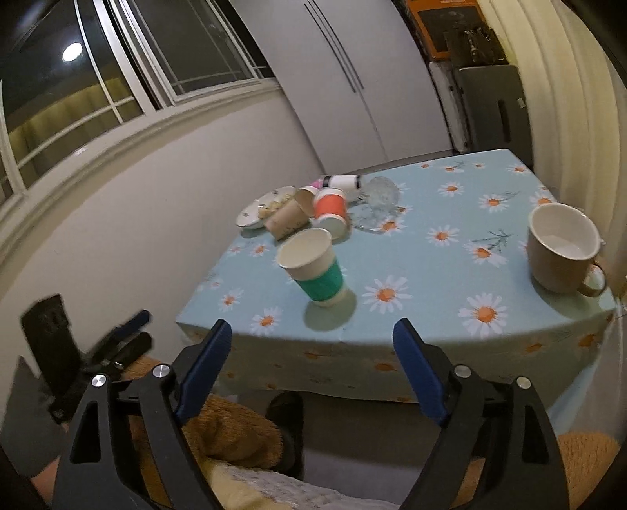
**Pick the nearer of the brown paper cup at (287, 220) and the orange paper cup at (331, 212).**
orange paper cup

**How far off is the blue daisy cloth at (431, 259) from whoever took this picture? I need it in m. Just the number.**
0.309

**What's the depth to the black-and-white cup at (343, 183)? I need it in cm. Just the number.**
51.0

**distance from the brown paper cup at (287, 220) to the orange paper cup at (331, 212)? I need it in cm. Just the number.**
12.6

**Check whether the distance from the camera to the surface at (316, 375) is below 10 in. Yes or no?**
no

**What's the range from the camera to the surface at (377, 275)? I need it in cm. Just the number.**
33.7

